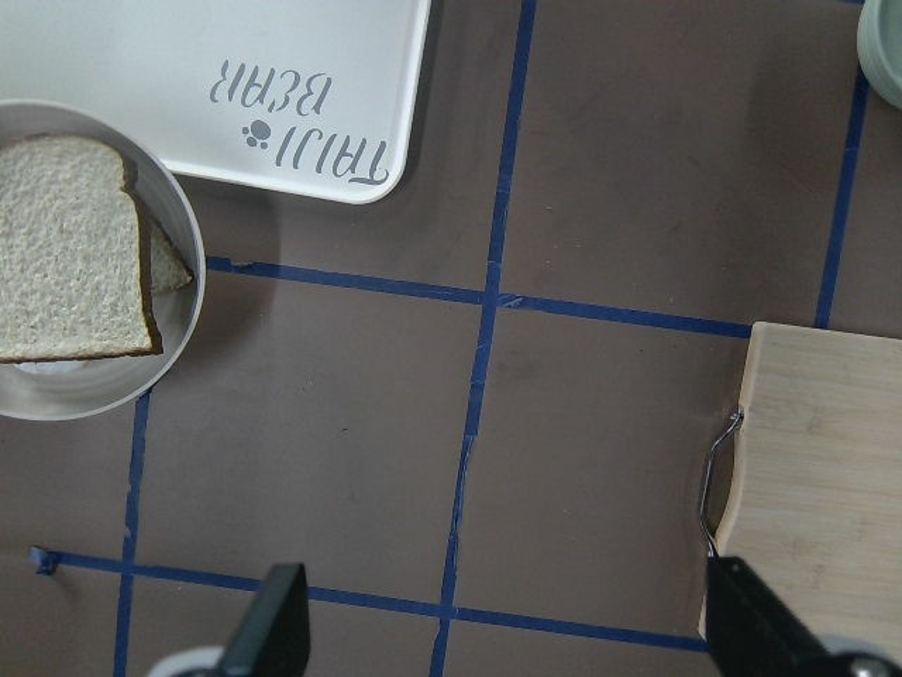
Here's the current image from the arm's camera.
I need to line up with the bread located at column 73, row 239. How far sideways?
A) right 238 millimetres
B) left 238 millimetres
B) left 238 millimetres

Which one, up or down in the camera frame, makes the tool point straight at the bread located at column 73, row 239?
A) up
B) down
A) up

